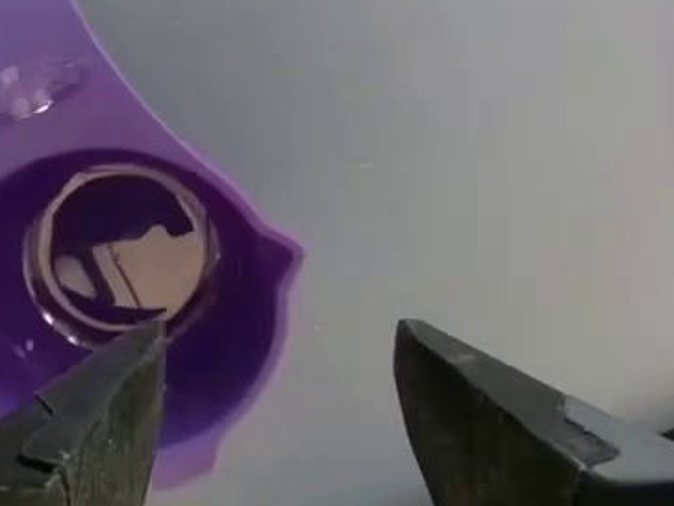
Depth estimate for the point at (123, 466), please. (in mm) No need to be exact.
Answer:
Its depth is about 75 mm.
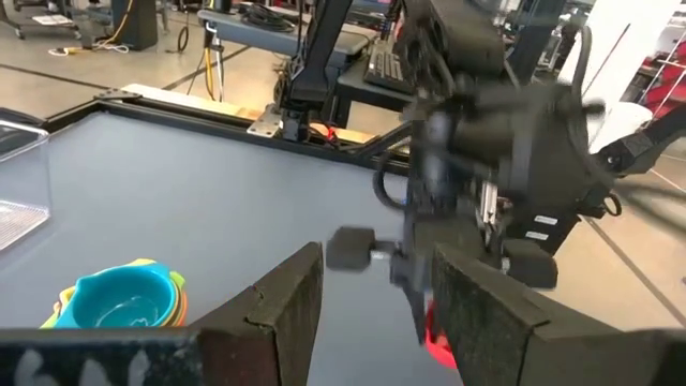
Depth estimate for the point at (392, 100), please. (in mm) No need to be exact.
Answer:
Its depth is about 1019 mm.
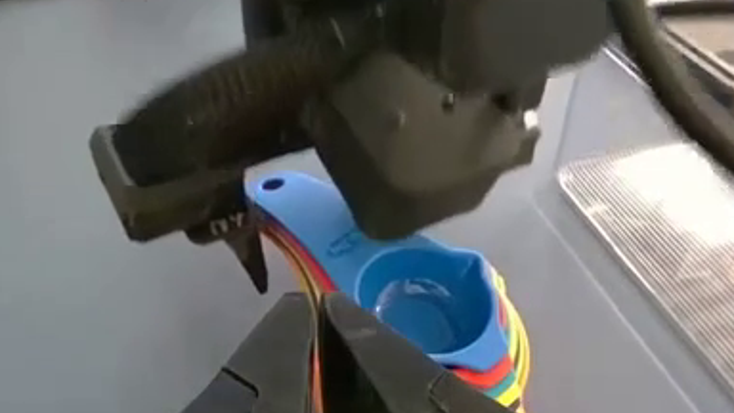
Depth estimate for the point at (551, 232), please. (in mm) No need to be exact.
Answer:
Its depth is about 355 mm.
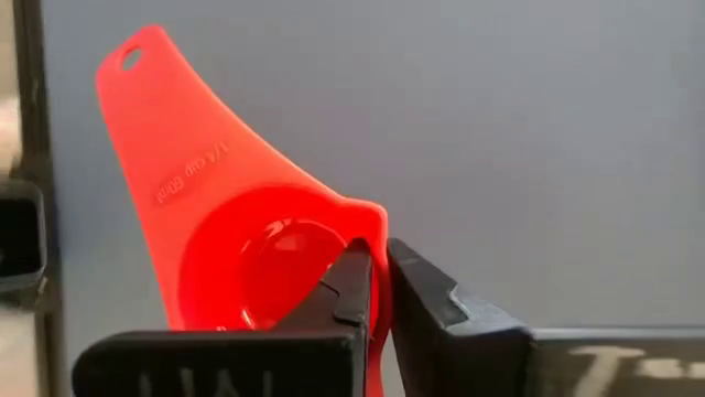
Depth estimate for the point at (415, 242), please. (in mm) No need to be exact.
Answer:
Its depth is about 139 mm.
